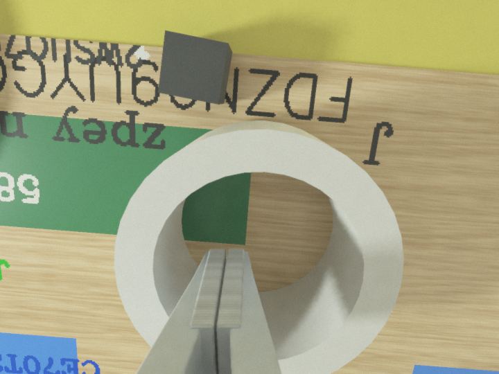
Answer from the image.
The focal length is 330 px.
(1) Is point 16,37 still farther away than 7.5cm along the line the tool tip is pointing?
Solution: No
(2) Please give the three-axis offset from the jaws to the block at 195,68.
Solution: 1.2cm to the left, 8.0cm up, 1.5cm forward
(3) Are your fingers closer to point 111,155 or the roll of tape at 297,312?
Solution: The roll of tape at 297,312
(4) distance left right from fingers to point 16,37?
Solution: 9.3cm to the left
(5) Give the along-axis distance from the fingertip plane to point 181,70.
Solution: 1.5cm
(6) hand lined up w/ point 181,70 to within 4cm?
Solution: No
